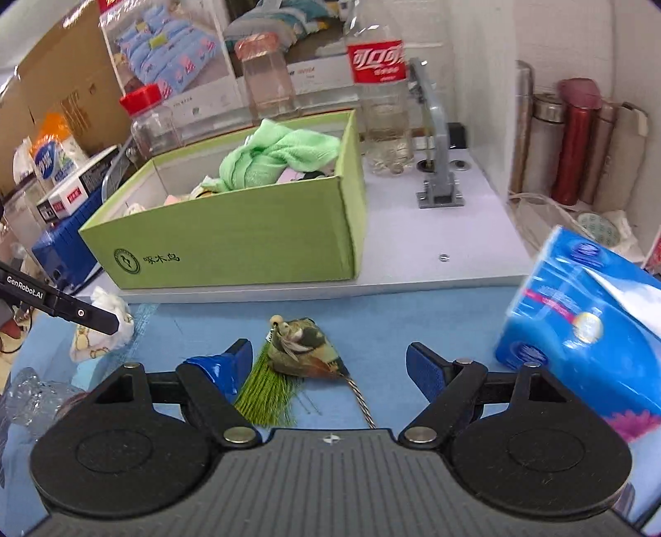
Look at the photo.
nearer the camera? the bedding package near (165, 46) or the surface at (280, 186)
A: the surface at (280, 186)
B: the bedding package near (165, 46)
A
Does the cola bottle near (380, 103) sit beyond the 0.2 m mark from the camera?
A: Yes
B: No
A
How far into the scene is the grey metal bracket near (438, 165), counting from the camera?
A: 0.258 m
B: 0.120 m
A
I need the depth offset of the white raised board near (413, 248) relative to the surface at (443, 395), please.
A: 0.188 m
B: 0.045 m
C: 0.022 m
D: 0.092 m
A
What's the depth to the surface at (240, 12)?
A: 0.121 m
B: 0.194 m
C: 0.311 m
C
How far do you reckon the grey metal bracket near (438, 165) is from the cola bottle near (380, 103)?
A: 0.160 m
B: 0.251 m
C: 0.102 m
C
